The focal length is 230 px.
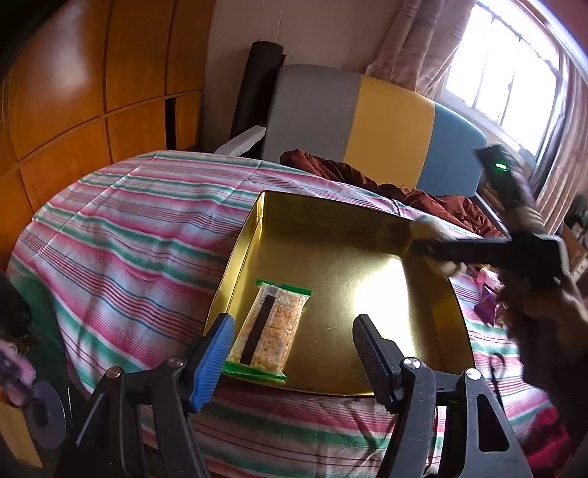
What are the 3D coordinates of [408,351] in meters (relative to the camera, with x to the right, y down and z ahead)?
(0.141, 0.115, 0.231)

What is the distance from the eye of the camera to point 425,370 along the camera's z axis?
6.6 centimetres

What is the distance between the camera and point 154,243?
299 mm

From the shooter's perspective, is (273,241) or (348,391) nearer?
(348,391)

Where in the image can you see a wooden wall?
(74, 92)

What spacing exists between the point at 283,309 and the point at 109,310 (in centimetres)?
21.4

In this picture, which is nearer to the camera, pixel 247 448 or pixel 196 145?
pixel 247 448

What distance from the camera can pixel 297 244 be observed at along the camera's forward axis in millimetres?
337

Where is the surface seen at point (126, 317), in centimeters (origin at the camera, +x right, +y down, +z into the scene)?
(-19.6, 7.1, 20.6)

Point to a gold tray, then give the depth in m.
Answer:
(331, 228), 0.378 m

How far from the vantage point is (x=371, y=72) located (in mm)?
825

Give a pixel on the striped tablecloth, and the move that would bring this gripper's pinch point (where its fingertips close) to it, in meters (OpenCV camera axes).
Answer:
(129,228), offset (-0.283, -0.084, 0.183)

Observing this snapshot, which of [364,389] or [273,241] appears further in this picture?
[273,241]

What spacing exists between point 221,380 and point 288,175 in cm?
45.1

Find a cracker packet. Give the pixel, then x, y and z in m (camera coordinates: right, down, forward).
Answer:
(274, 329), at (-0.017, 0.069, 0.207)

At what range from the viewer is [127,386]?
5.7 centimetres

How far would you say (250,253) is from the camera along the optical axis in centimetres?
30.9

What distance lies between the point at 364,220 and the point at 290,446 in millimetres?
337

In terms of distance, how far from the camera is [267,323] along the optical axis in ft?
0.693

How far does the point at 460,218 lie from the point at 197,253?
30.67 inches

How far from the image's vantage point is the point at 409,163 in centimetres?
89.0
